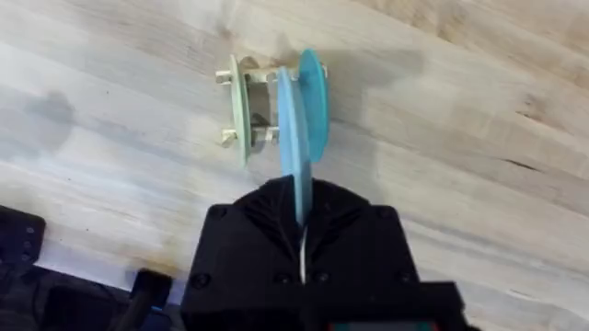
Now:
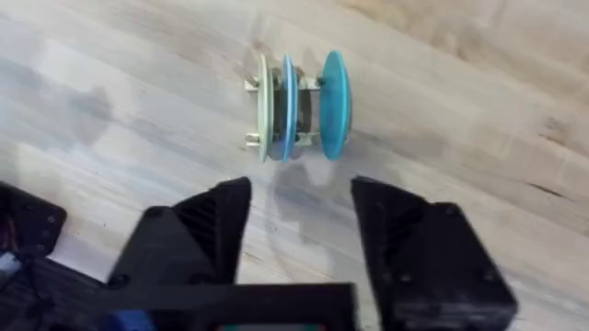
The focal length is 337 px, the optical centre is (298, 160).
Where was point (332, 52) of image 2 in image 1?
[307, 50]
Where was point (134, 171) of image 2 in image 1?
[110, 175]
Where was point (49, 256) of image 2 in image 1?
[35, 264]
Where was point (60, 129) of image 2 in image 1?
[21, 137]
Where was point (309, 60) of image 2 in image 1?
[283, 46]
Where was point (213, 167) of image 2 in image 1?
[192, 165]
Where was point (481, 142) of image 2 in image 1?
[461, 123]
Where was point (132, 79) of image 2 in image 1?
[91, 78]
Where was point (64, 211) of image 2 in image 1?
[43, 220]
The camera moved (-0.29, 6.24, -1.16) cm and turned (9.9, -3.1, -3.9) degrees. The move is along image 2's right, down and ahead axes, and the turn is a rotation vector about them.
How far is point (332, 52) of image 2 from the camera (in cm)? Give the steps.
Same point in image 1: (307, 50)
Lens distortion: small
Corrected for the turn = (307, 50) rotated by (-9.9, 3.1, 3.9) degrees = (330, 113)
Shift in y = 113 - 52 = 61 px
Pixels from centre = 113 - 160 = -47 px
Depth = (focal length · move down - pixels from centre · move ahead) / shift = (337 · 6.24 - (-47) · (-1.16)) / 61 = (2102.88 - 54.52) / 61 = 2048.36 / 61 = 33.6 cm
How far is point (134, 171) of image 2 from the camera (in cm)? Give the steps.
Same point in image 1: (110, 175)
Lens distortion: small
Corrected for the turn = (110, 175) rotated by (-9.9, 3.1, 3.9) degrees = (127, 221)
Shift in y = 221 - 171 = 50 px
Pixels from centre = 221 - 160 = 61 px
Depth = (focal length · move down - pixels from centre · move ahead) / shift = (337 · 6.24 - 61 · (-1.16)) / 50 = (2102.88 - (-70.76)) / 50 = 2173.64 / 50 = 43.5 cm
